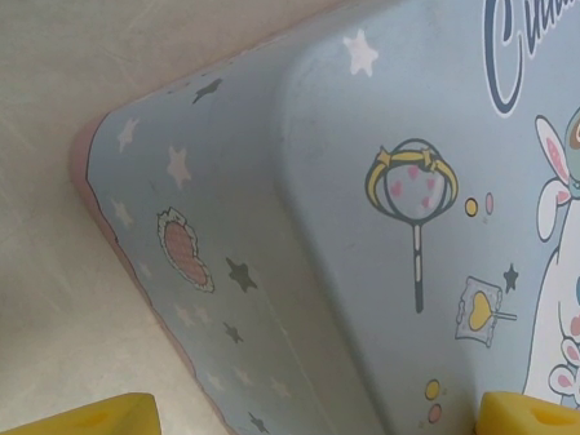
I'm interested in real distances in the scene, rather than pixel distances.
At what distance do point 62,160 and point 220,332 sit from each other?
5.2 cm

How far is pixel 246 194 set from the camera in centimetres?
6.2

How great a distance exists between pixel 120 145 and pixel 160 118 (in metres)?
0.02

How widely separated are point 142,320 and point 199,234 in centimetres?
5.7

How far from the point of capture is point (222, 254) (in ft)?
0.25

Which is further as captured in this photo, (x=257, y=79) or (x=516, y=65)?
(x=516, y=65)

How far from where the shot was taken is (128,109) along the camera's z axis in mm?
103

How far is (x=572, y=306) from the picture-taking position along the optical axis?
11.8 cm

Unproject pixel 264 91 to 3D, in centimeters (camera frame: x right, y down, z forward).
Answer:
(-0.3, -1.5, 5.9)

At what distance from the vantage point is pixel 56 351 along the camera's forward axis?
113mm

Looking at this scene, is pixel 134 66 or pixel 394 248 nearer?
pixel 394 248

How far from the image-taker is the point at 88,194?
0.11 metres

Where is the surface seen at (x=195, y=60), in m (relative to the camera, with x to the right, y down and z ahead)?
(-0.024, -0.041, 0.134)

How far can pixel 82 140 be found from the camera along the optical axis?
11.3cm

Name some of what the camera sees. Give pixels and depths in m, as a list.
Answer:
- table (62,34): 0.113 m

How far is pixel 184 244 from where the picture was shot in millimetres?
86

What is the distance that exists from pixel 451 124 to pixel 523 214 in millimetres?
31
